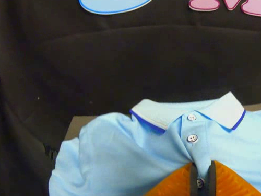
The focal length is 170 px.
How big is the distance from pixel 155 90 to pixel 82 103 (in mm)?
365

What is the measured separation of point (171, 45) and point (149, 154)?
1.790 feet

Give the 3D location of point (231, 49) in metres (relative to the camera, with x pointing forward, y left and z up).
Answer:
(0.601, -0.408, 0.243)

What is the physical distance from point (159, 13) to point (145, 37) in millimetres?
115

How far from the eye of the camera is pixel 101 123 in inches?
8.82

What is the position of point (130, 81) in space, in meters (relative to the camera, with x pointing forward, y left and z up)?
(0.734, 0.001, 0.077)

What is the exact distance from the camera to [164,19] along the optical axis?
54.0cm

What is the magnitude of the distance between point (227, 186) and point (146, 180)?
8.1 centimetres

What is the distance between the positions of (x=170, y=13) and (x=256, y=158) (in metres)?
0.567

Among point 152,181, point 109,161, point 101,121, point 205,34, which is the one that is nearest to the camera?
point 152,181

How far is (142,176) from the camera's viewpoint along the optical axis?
0.151 meters

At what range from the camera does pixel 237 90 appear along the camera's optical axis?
748 mm

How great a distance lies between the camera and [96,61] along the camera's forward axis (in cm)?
66.4

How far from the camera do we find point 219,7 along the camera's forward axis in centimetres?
48.6

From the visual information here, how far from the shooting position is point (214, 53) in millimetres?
621

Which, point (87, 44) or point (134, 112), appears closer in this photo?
point (134, 112)

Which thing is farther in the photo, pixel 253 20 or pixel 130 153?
pixel 253 20

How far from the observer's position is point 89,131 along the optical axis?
21.8 centimetres

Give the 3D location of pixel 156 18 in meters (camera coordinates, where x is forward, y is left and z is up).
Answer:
(0.538, -0.067, 0.314)

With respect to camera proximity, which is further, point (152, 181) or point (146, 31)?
point (146, 31)

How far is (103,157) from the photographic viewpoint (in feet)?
0.607

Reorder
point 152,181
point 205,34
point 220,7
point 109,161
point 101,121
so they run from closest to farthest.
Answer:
point 152,181 < point 109,161 < point 101,121 < point 220,7 < point 205,34

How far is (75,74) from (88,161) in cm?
58.3
